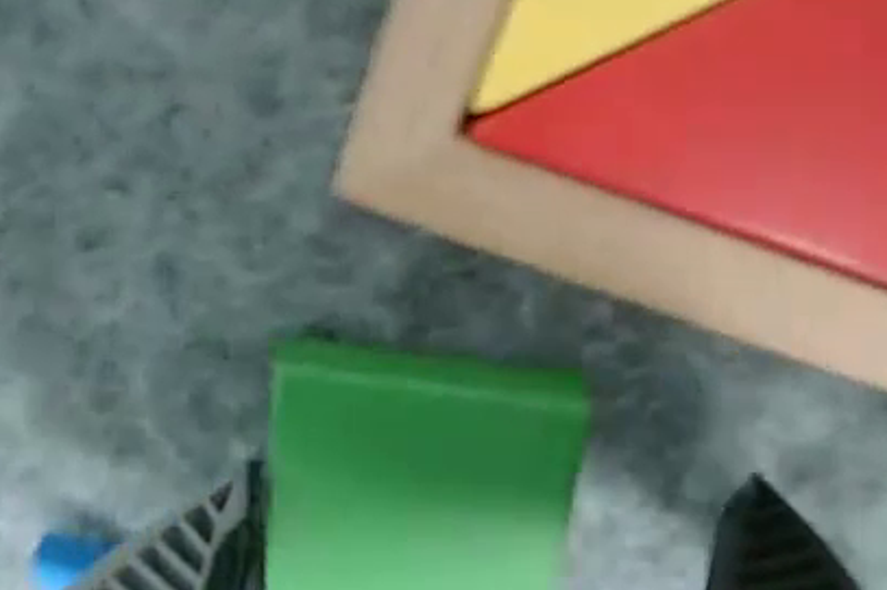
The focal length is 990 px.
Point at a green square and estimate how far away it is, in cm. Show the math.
Position in the image: (430, 495)
Edge pixels: (269, 479), (570, 514)
Size in the image = √((570 - 269)² + (514 - 479)²) = 303 px
Physical size ≈ 3.4 cm
Depth = focal length × physical size / size in the image = 990 × 3.4 / 303 = 11.1 cm
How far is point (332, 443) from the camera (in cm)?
10.9
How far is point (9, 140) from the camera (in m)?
0.11
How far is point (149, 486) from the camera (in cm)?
12.3
